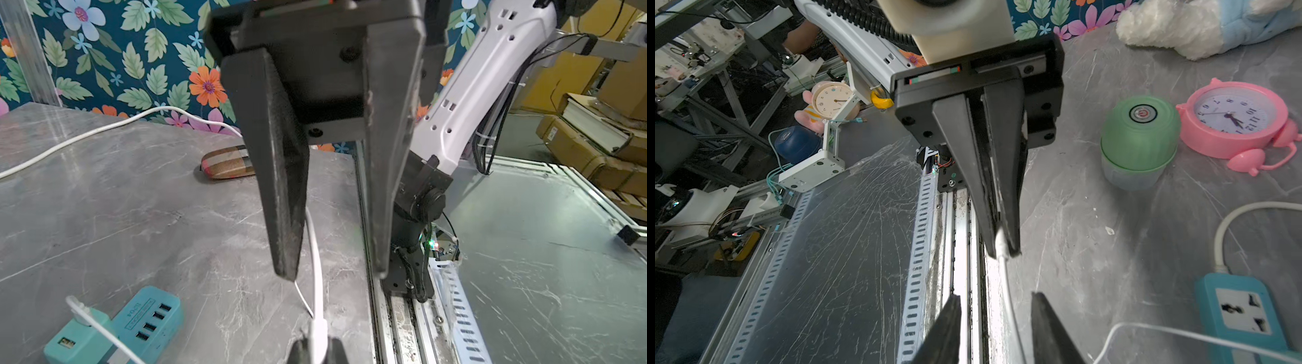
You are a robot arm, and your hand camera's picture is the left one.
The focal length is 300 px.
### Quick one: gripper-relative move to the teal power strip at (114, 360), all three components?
Left by 0.190m / down by 0.166m / forward by 0.112m.

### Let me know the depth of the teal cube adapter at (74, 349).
Approx. 0.233m.

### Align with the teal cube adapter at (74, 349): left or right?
Left.

